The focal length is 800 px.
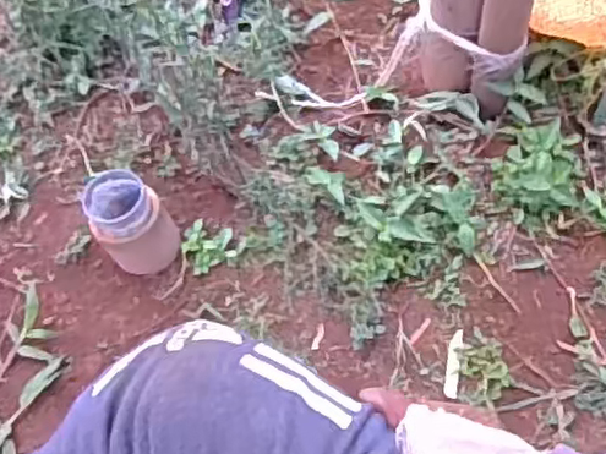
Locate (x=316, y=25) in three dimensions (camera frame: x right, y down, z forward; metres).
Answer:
(0.018, -0.254, 1.014)

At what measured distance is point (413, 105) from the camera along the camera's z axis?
964mm

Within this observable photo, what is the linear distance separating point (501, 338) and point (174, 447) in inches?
16.93

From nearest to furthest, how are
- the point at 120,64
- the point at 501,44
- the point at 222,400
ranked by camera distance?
the point at 222,400 < the point at 501,44 < the point at 120,64

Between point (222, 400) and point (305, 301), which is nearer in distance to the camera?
point (222, 400)

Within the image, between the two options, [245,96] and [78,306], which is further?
[245,96]

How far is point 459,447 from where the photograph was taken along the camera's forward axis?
484mm

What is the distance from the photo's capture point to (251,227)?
0.920 meters

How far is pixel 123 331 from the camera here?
0.900 meters

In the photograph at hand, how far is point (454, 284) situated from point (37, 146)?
55.4 cm

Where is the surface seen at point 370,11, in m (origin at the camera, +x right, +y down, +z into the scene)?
(0.088, -0.277, 1.031)

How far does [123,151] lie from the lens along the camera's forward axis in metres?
1.003

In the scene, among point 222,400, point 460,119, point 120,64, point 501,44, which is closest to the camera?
point 222,400

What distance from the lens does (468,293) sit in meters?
0.860

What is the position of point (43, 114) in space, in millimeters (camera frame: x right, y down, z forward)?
(-330, -144, 1061)

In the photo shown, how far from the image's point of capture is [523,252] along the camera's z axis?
872 millimetres

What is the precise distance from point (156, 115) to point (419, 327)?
1.436 ft

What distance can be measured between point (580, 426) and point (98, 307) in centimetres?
53.3

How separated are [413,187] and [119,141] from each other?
1.222ft

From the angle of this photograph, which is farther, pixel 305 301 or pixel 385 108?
pixel 385 108

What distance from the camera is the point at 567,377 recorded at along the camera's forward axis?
0.794 m

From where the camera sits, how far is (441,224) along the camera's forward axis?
887 millimetres

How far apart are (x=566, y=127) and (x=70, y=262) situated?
0.596m
